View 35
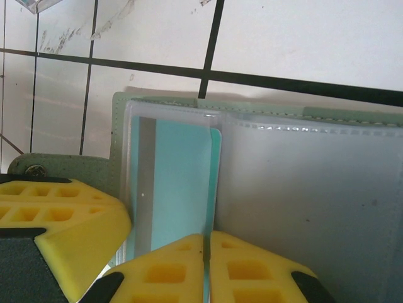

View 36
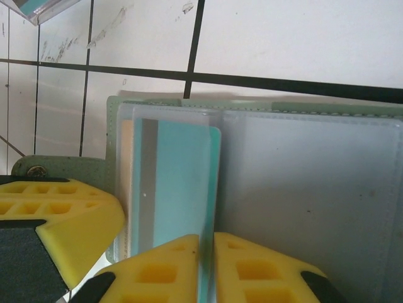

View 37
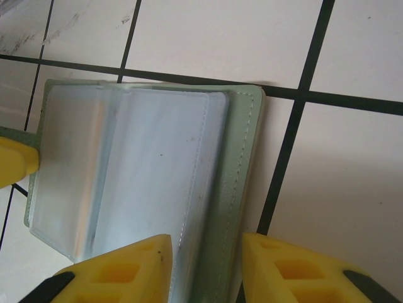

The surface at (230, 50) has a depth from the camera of 10.5 cm.
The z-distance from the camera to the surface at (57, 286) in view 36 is 10.8 cm.
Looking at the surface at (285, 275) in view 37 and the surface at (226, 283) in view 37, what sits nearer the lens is the surface at (285, 275) in view 37.
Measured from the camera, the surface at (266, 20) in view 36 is 8.8 cm away.
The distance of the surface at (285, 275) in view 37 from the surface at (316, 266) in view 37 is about 1.0 cm.
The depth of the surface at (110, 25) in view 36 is 15.3 cm.
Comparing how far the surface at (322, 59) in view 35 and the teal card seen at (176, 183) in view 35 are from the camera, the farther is the teal card seen at (176, 183) in view 35.
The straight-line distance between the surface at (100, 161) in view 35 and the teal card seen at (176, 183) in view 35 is 7.0 cm.
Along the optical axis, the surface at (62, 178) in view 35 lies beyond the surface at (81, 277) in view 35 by 3.6 cm.
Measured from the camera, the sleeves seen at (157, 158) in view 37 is 10.8 cm away.
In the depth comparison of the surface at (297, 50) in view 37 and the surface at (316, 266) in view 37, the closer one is the surface at (316, 266) in view 37.
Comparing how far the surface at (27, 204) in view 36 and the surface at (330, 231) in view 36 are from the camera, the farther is the surface at (27, 204) in view 36.
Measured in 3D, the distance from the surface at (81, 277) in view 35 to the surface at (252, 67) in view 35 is 10.6 cm.
